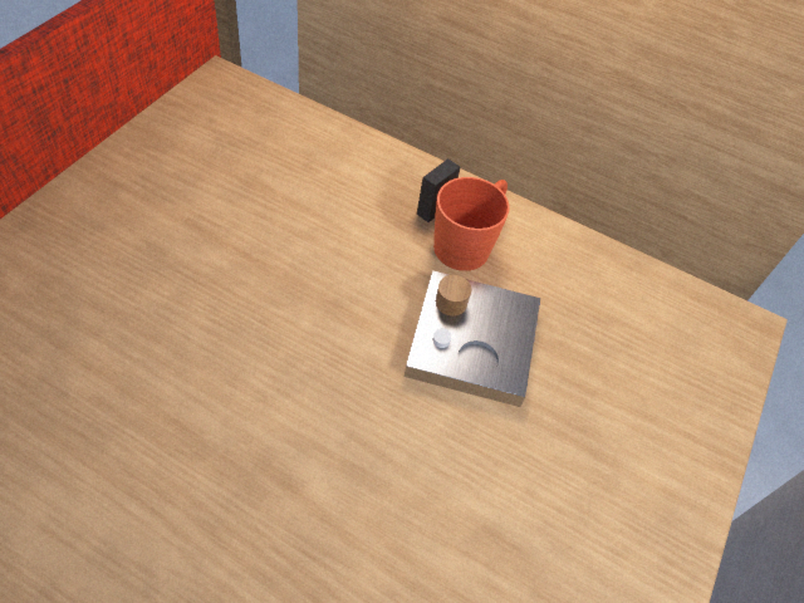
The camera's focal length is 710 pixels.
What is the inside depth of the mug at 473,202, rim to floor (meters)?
0.080
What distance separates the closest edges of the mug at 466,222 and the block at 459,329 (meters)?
0.028
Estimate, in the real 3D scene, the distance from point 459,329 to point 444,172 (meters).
0.216
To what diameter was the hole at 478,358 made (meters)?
0.047
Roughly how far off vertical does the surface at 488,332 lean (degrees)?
90
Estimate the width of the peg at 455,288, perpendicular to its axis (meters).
0.039
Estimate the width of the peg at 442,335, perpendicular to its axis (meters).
0.021
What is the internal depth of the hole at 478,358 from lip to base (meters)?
0.007
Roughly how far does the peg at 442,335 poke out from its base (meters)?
0.009
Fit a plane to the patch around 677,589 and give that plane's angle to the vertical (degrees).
90
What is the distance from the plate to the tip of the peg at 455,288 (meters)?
0.028
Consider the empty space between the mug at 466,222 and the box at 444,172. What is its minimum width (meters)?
0.016
